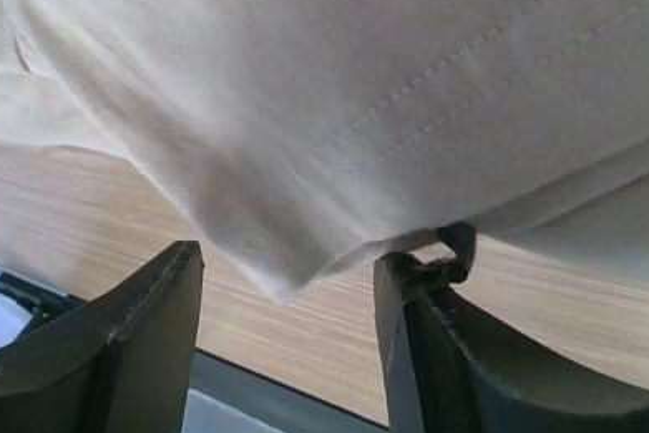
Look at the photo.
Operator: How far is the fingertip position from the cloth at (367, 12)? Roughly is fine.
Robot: About 61 mm.
